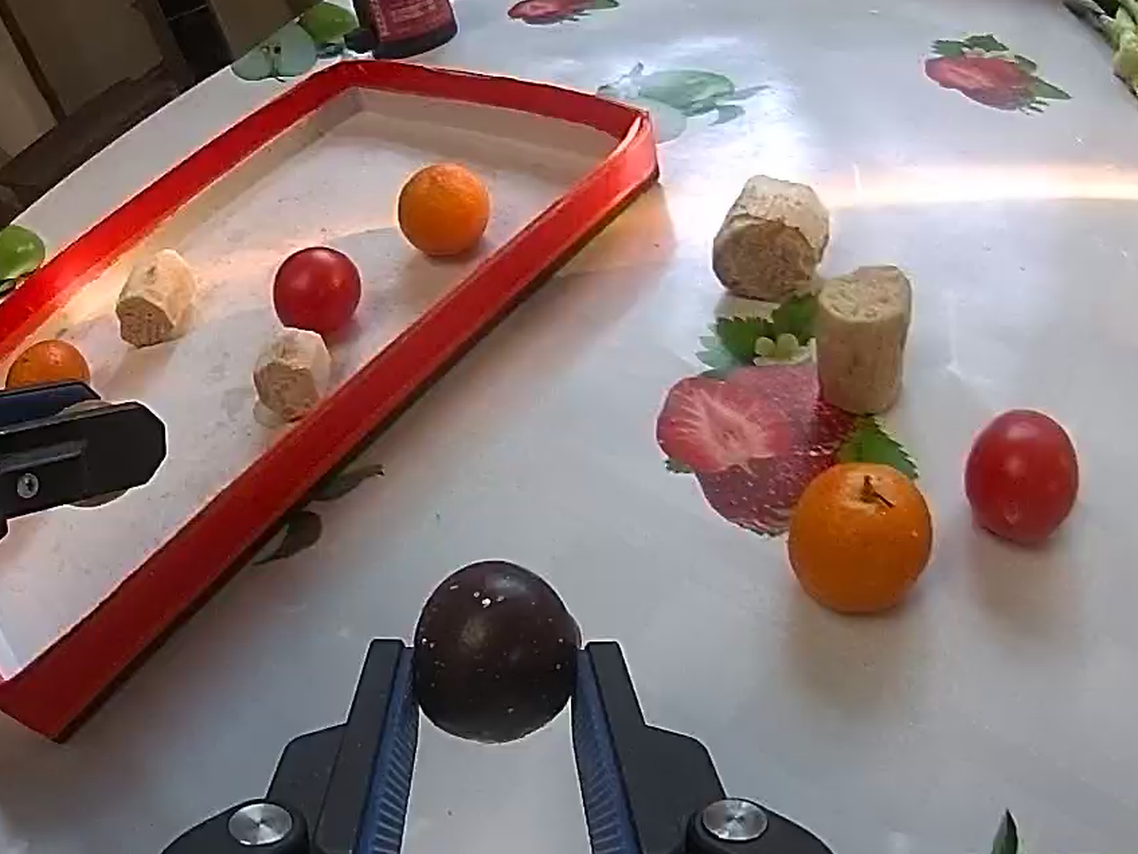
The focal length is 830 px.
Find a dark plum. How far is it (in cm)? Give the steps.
Position in the image: (497, 651)
Edge pixels: (479, 741), (512, 564)
Size in pixels = √((512 - 479)² + (741 - 564)²) = 180 px
Physical size ≈ 2.7 cm
Depth = focal length · physical size / size in pixels = 830 · 2.7 / 180 = 12.4 cm
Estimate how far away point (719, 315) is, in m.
0.256
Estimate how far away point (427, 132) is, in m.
0.378
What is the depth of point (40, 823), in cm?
19.3
